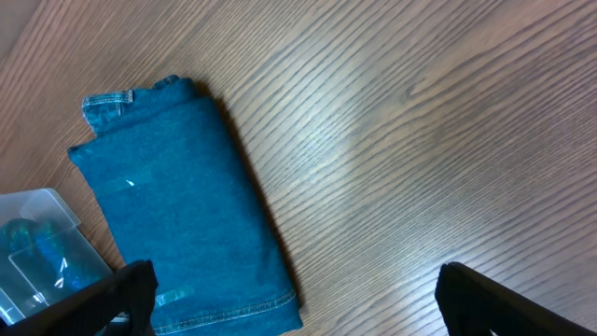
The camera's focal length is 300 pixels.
1. In which direction and by how much should the end effector translate sideways to align with the jeans at x=177, y=195 in centimetres? Return JSON. Count right as positive.
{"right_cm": -12.7}
2. Suppose you drive the end effector forward by 10cm. Would you still come up short of the jeans at x=177, y=195? Return JSON.
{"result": true}
